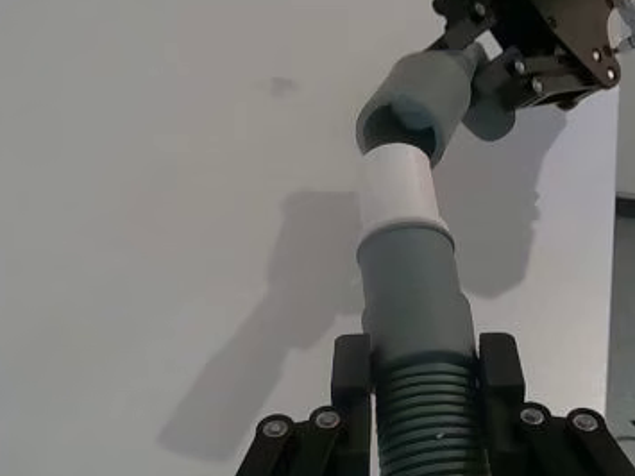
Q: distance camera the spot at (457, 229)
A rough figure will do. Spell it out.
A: thirty-seven centimetres
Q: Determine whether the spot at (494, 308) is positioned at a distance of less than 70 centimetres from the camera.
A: yes
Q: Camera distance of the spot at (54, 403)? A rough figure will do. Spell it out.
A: twenty-eight centimetres
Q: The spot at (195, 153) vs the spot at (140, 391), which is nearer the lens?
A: the spot at (140, 391)
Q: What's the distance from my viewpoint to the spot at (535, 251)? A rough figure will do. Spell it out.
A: thirty-six centimetres
